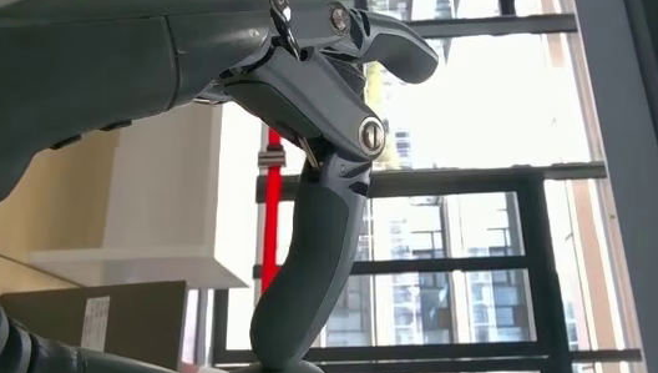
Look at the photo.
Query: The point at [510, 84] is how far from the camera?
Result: 11.5 ft
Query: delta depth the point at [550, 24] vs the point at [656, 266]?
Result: 3.1 ft
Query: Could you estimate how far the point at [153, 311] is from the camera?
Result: 1.8 ft
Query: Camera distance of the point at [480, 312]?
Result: 9.8 ft
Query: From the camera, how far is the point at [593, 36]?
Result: 10.3 ft
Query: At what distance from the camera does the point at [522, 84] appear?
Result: 11.5 ft
